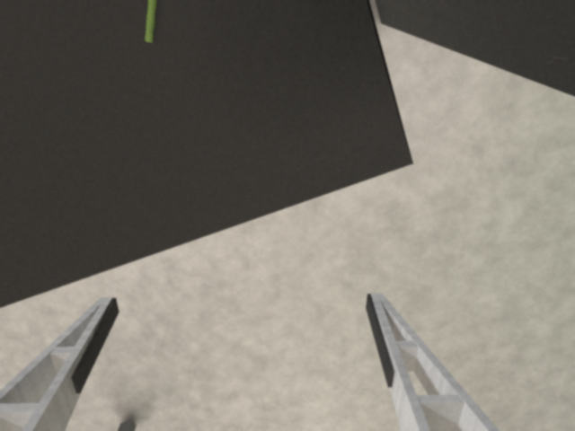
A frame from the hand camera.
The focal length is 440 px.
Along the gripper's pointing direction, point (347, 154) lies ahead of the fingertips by one hundred ninety-two millimetres.
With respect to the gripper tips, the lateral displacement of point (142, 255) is ninety-seven millimetres left.
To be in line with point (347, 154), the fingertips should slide fifty-nine millimetres right.
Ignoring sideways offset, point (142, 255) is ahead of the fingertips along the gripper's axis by one hundred ninety-five millimetres.
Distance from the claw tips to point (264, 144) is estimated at one hundred ninety-four millimetres.
